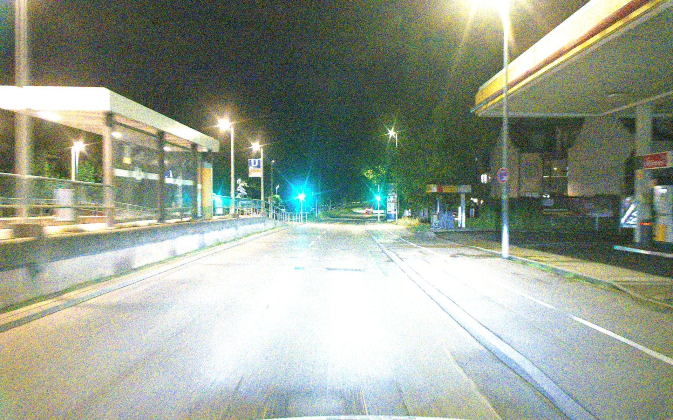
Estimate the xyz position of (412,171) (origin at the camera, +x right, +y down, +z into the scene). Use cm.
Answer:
(446, -212, 3596)

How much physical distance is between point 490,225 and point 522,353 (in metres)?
31.1

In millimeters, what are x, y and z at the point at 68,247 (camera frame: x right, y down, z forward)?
(-4541, 652, 9409)

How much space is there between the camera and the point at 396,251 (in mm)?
19404

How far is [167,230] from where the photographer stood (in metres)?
14.9

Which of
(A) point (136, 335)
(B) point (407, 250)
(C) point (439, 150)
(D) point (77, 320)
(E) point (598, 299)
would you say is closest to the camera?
(A) point (136, 335)

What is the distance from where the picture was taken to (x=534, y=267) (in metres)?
13.4

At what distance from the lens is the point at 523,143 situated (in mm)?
57492

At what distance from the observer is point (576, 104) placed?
20495 millimetres

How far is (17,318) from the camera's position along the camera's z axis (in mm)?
7309

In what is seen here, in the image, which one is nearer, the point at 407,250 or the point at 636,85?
the point at 636,85

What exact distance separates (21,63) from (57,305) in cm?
347

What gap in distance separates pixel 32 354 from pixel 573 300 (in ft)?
24.6

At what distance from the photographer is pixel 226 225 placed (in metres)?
22.5

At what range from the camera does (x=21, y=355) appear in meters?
5.86

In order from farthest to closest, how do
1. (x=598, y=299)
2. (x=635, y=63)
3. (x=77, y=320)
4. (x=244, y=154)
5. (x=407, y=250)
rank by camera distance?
(x=244, y=154) > (x=407, y=250) > (x=635, y=63) > (x=598, y=299) > (x=77, y=320)

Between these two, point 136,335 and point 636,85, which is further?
point 636,85

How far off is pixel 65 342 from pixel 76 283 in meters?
3.78

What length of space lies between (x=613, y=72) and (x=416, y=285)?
27.8 feet

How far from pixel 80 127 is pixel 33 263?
7.03m

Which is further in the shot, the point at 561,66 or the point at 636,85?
the point at 636,85

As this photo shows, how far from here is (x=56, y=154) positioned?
4970 centimetres

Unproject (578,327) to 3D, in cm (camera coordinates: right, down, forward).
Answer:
(287, 140, 686)
